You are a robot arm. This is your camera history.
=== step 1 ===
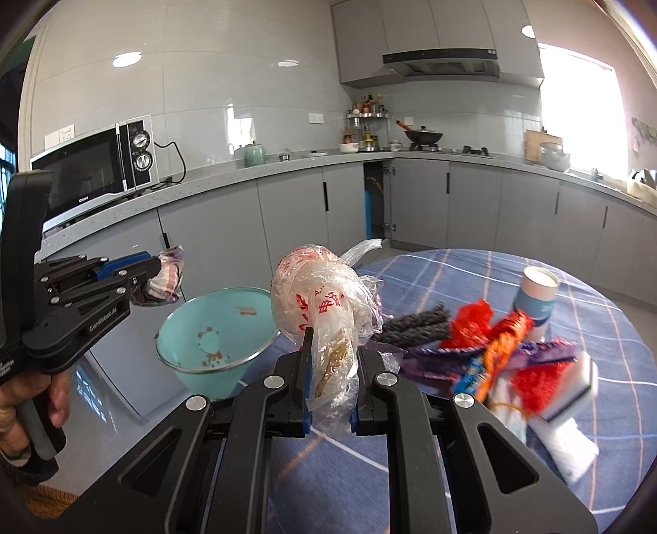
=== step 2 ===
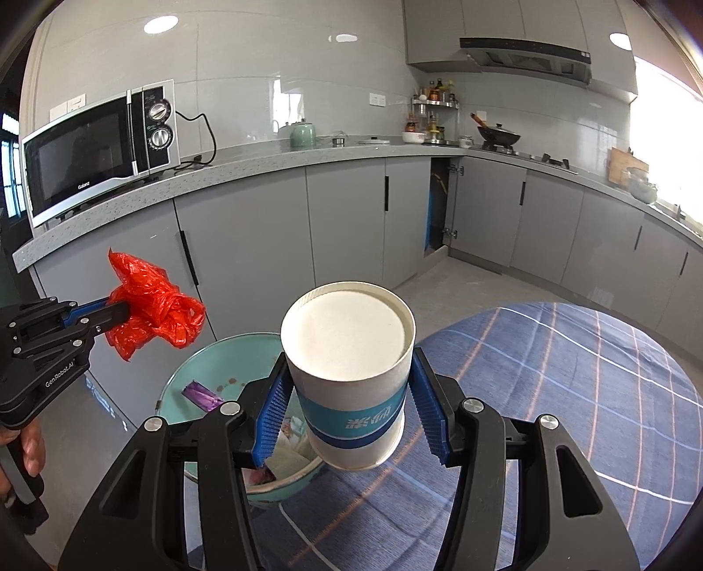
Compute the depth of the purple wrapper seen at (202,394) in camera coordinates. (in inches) 11.1 inches.
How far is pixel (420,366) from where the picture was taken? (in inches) 4.1 inches.
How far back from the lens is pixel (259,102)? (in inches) 41.4 inches.
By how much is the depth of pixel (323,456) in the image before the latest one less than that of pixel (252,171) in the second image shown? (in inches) 17.9 inches.
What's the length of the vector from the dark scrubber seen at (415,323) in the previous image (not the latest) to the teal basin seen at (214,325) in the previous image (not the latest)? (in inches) 15.8 inches.
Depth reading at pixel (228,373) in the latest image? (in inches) 14.2 inches.
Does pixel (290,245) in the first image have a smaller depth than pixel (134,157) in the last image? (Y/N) N.
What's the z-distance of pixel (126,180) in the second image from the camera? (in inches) 18.8 inches.
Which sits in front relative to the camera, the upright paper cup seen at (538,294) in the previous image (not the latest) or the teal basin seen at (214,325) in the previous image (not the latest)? The upright paper cup.
